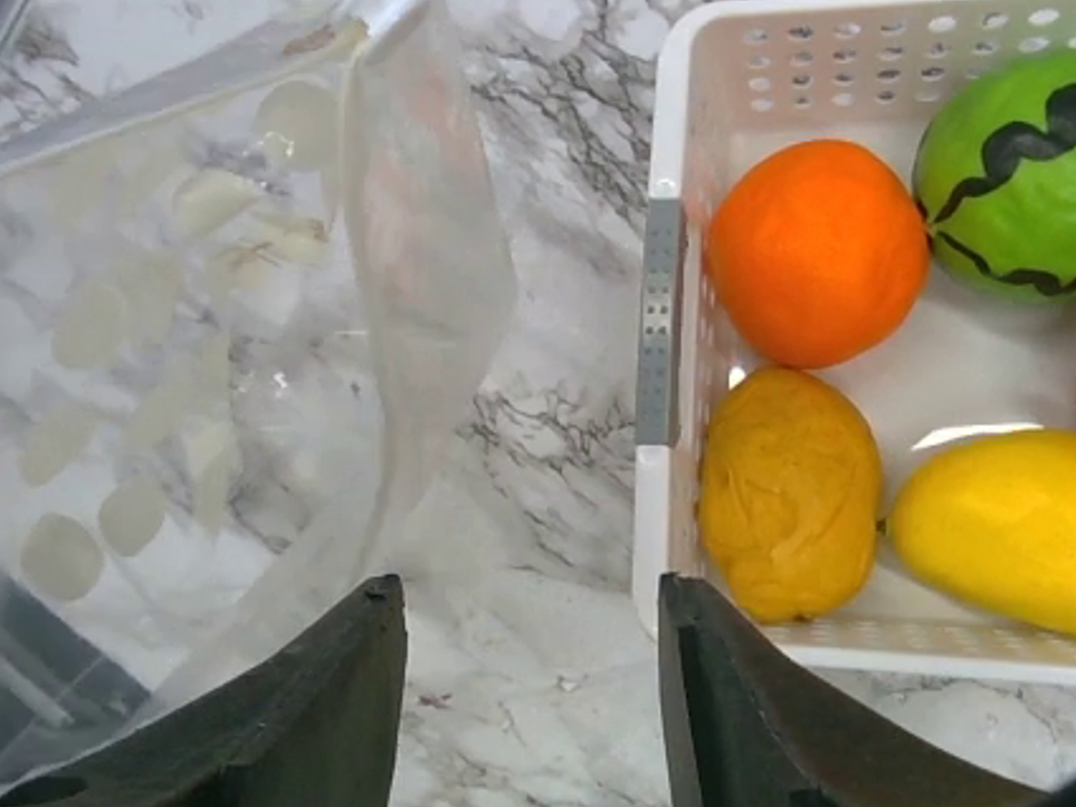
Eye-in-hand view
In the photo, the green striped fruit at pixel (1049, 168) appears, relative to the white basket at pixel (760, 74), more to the right.
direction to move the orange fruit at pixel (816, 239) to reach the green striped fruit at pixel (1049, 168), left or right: right
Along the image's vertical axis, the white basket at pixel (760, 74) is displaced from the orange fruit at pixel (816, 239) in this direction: up.
